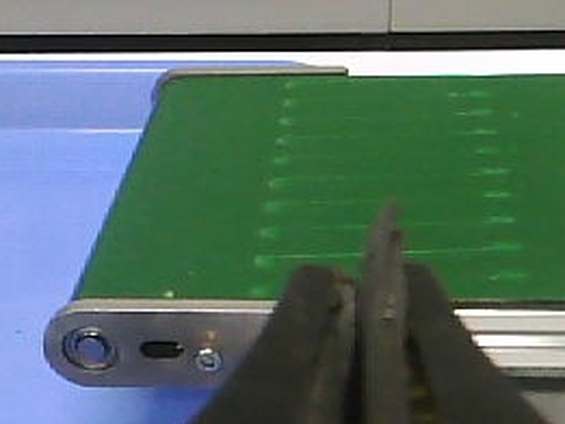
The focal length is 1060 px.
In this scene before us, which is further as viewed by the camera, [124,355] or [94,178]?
[94,178]

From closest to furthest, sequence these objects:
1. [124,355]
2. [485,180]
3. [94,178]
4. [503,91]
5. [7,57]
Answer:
[124,355]
[485,180]
[503,91]
[94,178]
[7,57]

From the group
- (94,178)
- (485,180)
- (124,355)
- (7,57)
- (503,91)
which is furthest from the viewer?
(7,57)

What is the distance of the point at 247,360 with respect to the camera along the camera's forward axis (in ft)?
0.321

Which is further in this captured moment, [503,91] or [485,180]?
[503,91]

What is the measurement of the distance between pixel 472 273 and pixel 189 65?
27.0 centimetres

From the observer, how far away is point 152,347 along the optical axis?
0.313 metres

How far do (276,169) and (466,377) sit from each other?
281 mm

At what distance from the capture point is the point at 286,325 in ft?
0.344

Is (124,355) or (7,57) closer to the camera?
(124,355)

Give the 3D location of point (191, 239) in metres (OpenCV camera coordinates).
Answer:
(-0.028, 0.008, 0.338)

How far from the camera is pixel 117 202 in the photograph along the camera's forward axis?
0.359 metres

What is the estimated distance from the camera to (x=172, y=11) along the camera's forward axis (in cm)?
61.7

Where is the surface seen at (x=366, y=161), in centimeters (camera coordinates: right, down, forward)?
(3.0, -1.8, 37.5)

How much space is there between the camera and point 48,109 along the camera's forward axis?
0.538 meters

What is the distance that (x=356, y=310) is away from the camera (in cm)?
11.6

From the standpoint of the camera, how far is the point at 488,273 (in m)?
0.315

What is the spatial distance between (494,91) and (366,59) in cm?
20.3

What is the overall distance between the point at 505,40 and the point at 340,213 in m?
0.308

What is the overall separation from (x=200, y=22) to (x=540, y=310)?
369 mm

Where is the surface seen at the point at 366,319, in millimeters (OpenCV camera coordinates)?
(9, 11, 111)

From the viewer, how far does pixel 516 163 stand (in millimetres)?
367

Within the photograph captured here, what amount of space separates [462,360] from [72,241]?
1.228ft
